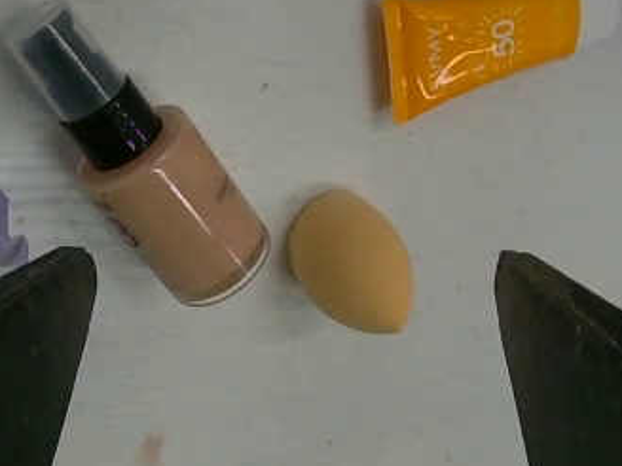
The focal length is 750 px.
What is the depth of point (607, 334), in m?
0.096
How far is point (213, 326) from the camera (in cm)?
26.7
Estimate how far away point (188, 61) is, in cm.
23.3
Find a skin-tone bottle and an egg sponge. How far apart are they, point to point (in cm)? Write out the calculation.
Skin-tone bottle: at (152, 203), depth ≈ 20.3 cm
Egg sponge: at (349, 260), depth ≈ 25.5 cm
Offset across the image ≈ 6.0 cm
Depth offset = 25.5 − 20.3 = 5.2 cm
Straight-line distance = √(offset across the image² + depth offset²) = √(6.0² + 5.2²) = 7.9 cm
